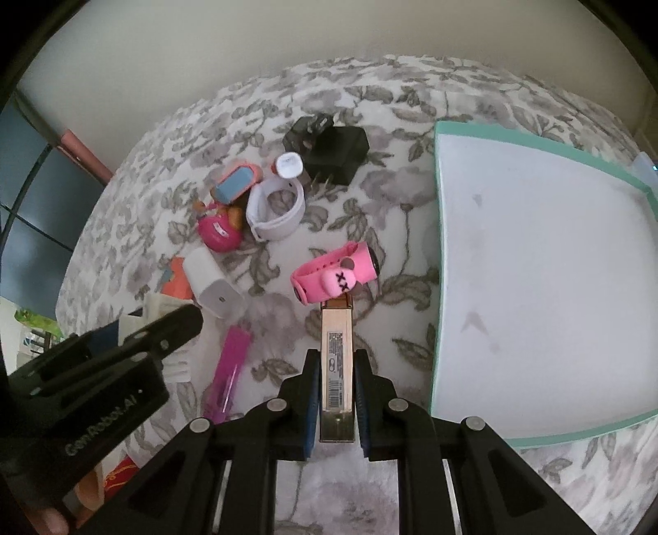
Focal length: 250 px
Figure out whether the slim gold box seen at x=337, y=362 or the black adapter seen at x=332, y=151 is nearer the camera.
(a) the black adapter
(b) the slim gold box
b
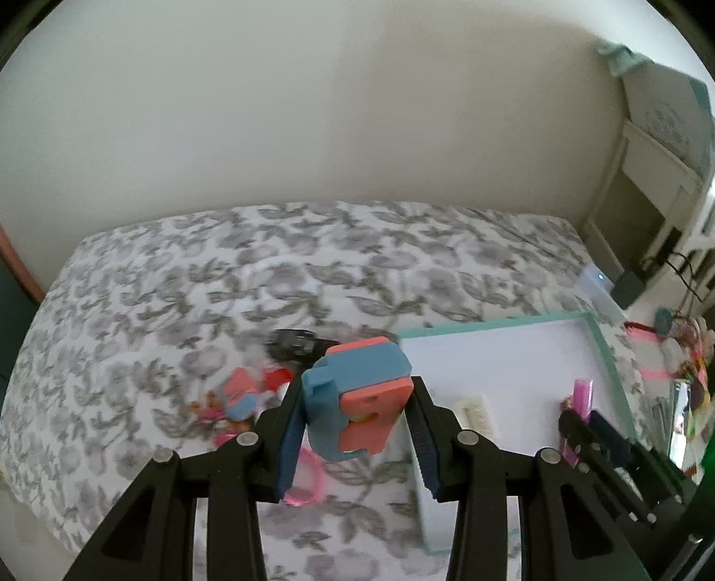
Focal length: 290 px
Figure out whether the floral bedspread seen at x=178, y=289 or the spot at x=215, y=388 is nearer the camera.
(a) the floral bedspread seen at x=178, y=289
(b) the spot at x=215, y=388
b
